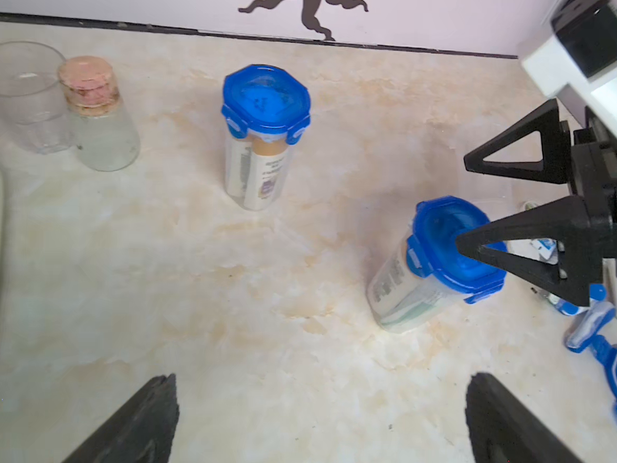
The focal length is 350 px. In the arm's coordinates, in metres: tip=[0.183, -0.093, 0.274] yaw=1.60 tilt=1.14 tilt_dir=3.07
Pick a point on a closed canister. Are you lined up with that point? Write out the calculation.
Closed canister: pixel (398, 282)
Where the gripper would land, going straight down: (251, 459)
Offset right in the picture ~ 0.119 m
Offset up in the picture ~ 0.128 m
Picture right, in the arm's axes = (cos(yaw), sin(yaw)) = (cos(1.60), sin(1.60)) = (-0.029, 1.000)
Picture up, in the arm's axes = (-sin(yaw), cos(yaw)) = (-1.000, -0.029)
Move = offset right * picture right + offset up * picture up = 0.119 * (-0.029, 1.000) + 0.128 * (-1.000, -0.029) = (-0.131, 0.115) m
Target = tip + move = (0.183, -0.093) + (-0.131, 0.115) = (0.052, 0.022) m
Length of the move = sqrt((-0.131)**2 + 0.115**2) = 0.174 m
Lined up (within 0.02 m)? 0.174 >= 0.02, so no
